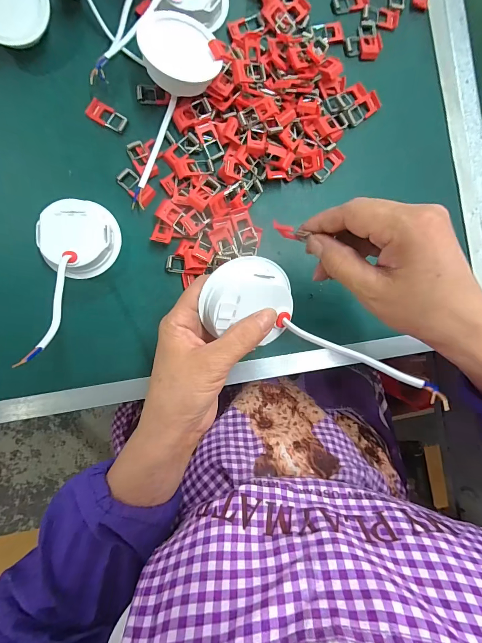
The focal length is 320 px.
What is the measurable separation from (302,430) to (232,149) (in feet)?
0.94

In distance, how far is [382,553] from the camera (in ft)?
0.63

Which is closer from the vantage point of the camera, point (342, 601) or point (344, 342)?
point (342, 601)

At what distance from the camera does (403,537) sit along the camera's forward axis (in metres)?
0.20

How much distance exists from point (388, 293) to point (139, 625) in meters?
0.23

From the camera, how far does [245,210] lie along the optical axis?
1.004ft

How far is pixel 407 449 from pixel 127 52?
73.6 centimetres

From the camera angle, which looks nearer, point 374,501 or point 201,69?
point 374,501

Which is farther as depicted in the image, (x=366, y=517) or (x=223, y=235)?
(x=223, y=235)

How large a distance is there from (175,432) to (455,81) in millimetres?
438

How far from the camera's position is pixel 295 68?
305mm

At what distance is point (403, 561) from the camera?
0.19 meters

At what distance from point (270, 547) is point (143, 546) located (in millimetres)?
92

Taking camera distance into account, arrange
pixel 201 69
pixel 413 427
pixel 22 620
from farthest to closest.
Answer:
pixel 413 427
pixel 201 69
pixel 22 620

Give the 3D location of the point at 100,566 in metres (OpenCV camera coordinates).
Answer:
(-0.099, 0.172, 0.225)

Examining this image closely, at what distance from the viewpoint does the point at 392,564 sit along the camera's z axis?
184mm

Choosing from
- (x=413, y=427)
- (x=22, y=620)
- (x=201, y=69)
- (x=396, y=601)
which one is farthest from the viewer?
(x=413, y=427)

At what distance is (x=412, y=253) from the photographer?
17.7cm

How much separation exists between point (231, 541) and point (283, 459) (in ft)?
0.35

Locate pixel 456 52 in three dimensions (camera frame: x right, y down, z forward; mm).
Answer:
(228, -286, 337)

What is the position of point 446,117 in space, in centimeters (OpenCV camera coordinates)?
(21.3, -21.2, 33.0)

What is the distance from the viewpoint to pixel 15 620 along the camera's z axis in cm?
21.6

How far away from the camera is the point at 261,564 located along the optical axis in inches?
7.50
